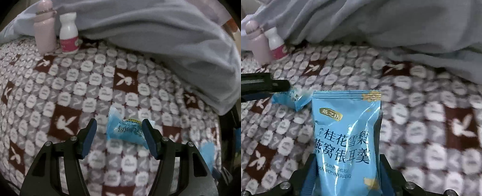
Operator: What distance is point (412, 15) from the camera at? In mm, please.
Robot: 164
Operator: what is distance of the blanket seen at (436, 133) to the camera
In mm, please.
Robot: 143
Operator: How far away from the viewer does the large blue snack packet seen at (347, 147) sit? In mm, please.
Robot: 108
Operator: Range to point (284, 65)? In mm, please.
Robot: 343
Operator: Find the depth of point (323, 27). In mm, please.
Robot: 272
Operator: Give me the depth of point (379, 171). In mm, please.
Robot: 97
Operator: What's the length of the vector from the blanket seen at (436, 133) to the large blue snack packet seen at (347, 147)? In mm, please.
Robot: 102
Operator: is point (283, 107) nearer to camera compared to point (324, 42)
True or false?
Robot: True
